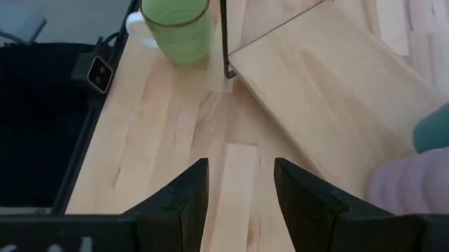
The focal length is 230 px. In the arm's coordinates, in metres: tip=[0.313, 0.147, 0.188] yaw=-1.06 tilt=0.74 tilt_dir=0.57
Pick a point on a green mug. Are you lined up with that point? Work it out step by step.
Green mug: pixel (184, 48)
Spot straight below the gripper: (239, 198)
Gap right in the picture ≈ -0.070 m
Gap up in the picture ≈ 0.193 m
Picture right, in the arm's axes = (cos(yaw), sin(yaw)) = (cos(-1.06), sin(-1.06)) = (0.489, -0.872)
Picture up, in the arm's axes = (-sin(yaw), cos(yaw)) = (0.872, 0.489)
Move = gap right × picture right + gap up × picture up = -0.070 × (0.489, -0.872) + 0.193 × (0.872, 0.489) = (0.134, 0.155) m
New position = tip + move = (0.313, 0.147) + (0.134, 0.155) = (0.447, 0.302) m
Distance to move = √(0.134² + 0.155²) = 0.205 m
Lined up (within 0.02 m)? 0.205 ≥ 0.02, so no
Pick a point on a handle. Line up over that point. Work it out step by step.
Handle: pixel (135, 17)
Spot straight below the gripper: (239, 198)
Gap right in the picture ≈ -0.132 m
Gap up in the picture ≈ 0.222 m
Picture right, in the arm's axes = (cos(yaw), sin(yaw)) = (cos(-1.06), sin(-1.06)) = (0.489, -0.872)
Picture up, in the arm's axes = (-sin(yaw), cos(yaw)) = (0.872, 0.489)
Move = gap right × picture right + gap up × picture up = -0.132 × (0.489, -0.872) + 0.222 × (0.872, 0.489) = (0.129, 0.224) m
New position = tip + move = (0.313, 0.147) + (0.129, 0.224) = (0.442, 0.371) m
Distance to move = √(0.129² + 0.224²) = 0.258 m
Lined up to begin with (within 0.02 m)? 0.258 ≥ 0.02, so no
